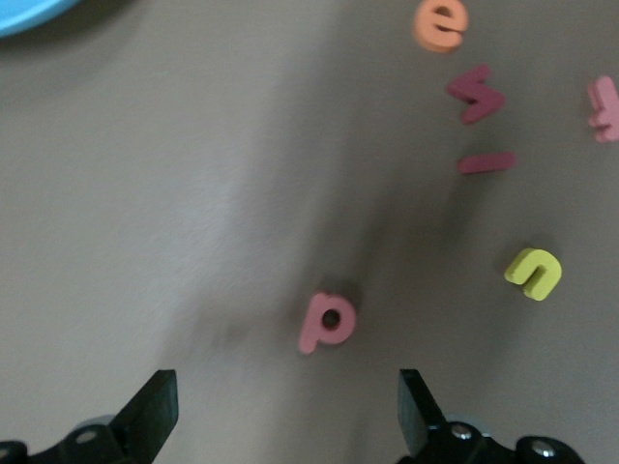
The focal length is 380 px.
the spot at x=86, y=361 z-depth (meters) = 0.193
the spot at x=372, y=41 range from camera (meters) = 0.194
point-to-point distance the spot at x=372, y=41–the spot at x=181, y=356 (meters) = 0.193
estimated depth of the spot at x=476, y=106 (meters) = 0.192
